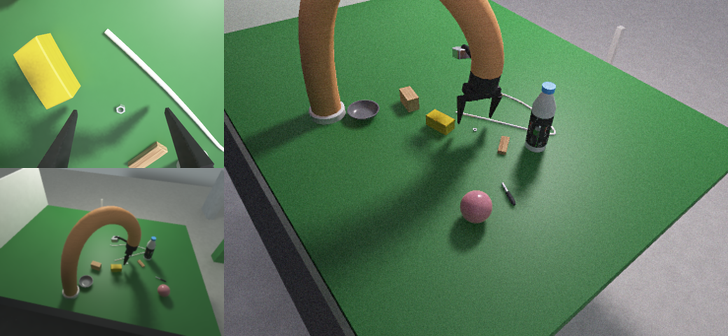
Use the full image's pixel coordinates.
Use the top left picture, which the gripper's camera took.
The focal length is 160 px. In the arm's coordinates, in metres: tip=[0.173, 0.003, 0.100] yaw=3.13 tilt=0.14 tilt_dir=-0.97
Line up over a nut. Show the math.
Nut: pixel (119, 110)
Going straight down, the gripper lands at: (122, 99)
Error right in the picture ≈ -0.004 m
Error up in the picture ≈ -0.013 m
Picture right, in the arm's axes = (cos(yaw), sin(yaw)) = (cos(3.13), sin(3.13)) = (-1.000, 0.012)
Picture up, in the arm's axes = (-sin(yaw), cos(yaw)) = (-0.012, -1.000)
Move = error right × picture right + error up × picture up = -0.004 × (-1.000, 0.012) + (-0.013) × (-0.012, -1.000) = (0.004, 0.013) m
Goal = tip + move = (0.173, 0.003) + (0.004, 0.013) = (0.177, 0.016) m
Length of the move = √(0.004² + 0.013²) = 0.014 m
Already lined up (within 0.02 m)? 0.014 < 0.02, so yes
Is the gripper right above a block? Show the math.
Block: pixel (47, 71)
Going straight down, the gripper lands at: (122, 99)
Error right in the picture ≈ -0.070 m
Error up in the picture ≈ 0.044 m
Picture right, in the arm's axes = (cos(yaw), sin(yaw)) = (cos(3.13), sin(3.13)) = (-1.000, 0.012)
Picture up, in the arm's axes = (-sin(yaw), cos(yaw)) = (-0.012, -1.000)
Move = error right × picture right + error up × picture up = -0.070 × (-1.000, 0.012) + 0.044 × (-0.012, -1.000) = (0.069, -0.045) m
Goal = tip + move = (0.173, 0.003) + (0.069, -0.045) = (0.242, -0.042) m
Length of the move = √(0.069² + (-0.045)²) = 0.082 m
Lined up (within 0.02 m)? 0.082 ≥ 0.02, so no
